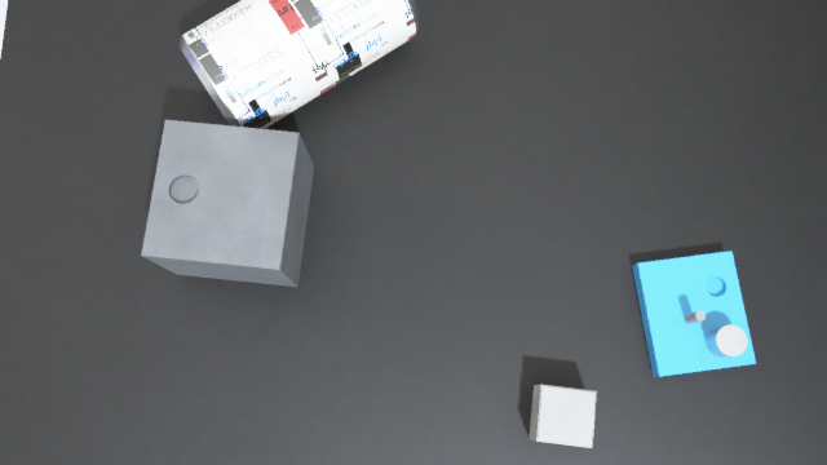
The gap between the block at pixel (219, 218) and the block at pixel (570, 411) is 5.7 inches.
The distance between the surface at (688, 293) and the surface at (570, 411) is 3.8 inches.
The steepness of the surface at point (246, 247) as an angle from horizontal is 0 degrees.
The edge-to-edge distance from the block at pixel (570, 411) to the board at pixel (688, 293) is 1.5 inches.
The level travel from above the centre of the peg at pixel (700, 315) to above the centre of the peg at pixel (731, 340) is 0.8 inches.
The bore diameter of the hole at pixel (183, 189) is 0.6 inches.
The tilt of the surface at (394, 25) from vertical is 25 degrees.
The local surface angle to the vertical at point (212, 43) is 77 degrees.
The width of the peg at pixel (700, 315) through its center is 0.2 inches.
